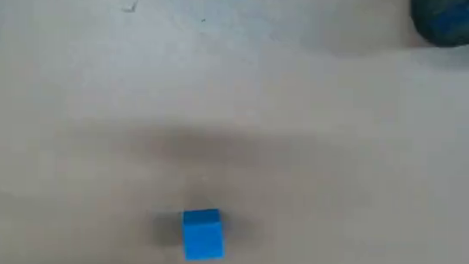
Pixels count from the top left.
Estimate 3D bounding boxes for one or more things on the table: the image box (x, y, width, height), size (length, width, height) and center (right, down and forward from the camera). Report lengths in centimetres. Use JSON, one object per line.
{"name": "blue cube", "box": [183, 209, 41, 52], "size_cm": [3.7, 3.5, 3.6], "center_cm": [-2.9, 9.4, 30.4]}

